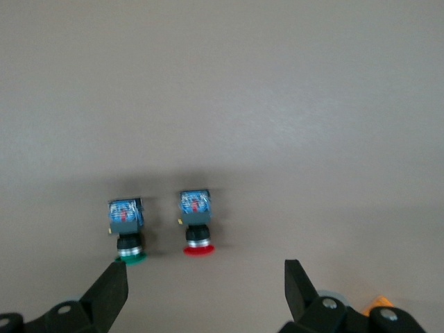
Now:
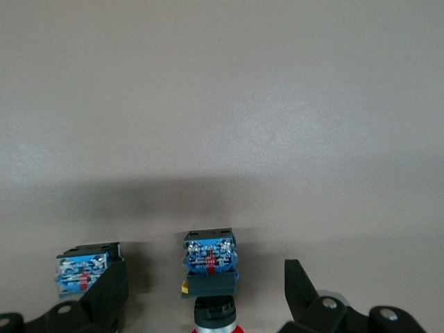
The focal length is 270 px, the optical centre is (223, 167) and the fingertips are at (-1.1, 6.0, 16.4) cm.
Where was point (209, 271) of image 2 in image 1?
[194, 211]
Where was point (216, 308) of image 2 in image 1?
[197, 230]
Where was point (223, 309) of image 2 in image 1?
[201, 231]
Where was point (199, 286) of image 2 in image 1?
[188, 218]
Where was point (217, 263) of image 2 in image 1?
[198, 207]
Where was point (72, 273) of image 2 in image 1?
[117, 212]
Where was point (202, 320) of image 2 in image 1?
[190, 237]
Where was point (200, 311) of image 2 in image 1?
[189, 233]
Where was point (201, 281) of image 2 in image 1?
[189, 215]
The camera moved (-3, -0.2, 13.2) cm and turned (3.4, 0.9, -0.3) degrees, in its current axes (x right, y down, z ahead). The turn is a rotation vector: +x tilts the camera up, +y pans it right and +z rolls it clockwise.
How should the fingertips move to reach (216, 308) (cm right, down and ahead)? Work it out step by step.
Match in image 1: (197, 230)
Lens distortion: small
Corrected for the turn = (197, 230) rotated by (-3.4, -0.9, 0.3) degrees = (192, 247)
Disparity in y = 247 - 308 = -61 px
Pixels from centre = 247 - 167 = 80 px
Depth = (focal length × move down - pixels from centre × move ahead) / disparity = (270 × (-0.2) - 80 × 13.2) / (-61) = (-54 - 1056) / (-61) = -1110 / (-61) = 18.2 cm
Right of the camera = (x - centre x) × depth / focal length = (216 - 223) × 18.2 / 270 = -0.5 cm
Down from the camera = (y - centre y) × depth / focal length = (308 - 167) × 18.2 / 270 = 9.5 cm
From the fingertips = (right, down, depth) - fingertips = (-0.5, 9.5, 18.2) - (-1.1, 6.0, 16.4) = (0.6, 3.5, 1.8) cm
Between the fingers? no
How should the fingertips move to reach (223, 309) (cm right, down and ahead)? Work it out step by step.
Match in image 1: (201, 231)
Lens distortion: small
Corrected for the turn = (201, 231) rotated by (-3.4, -0.9, 0.3) degrees = (196, 248)
Disparity in y = 248 - 309 = -61 px
Pixels from centre = 248 - 167 = 81 px
Depth = (focal length × move down - pixels from centre × move ahead) / disparity = (270 × (-0.2) - 81 × 13.2) / (-61) = (-54 - 1069.2) / (-61) = -1123.2 / (-61) = 18.4 cm
Right of the camera = (x - centre x) × depth / focal length = (223 - 223) × 18.4 / 270 = 0.0 cm
Down from the camera = (y - centre y) × depth / focal length = (309 - 167) × 18.4 / 270 = 9.7 cm
From the fingertips = (right, down, depth) - fingertips = (0.0, 9.7, 18.4) - (-1.1, 6.0, 16.4) = (1.1, 3.7, 2.0) cm
Between the fingers? no
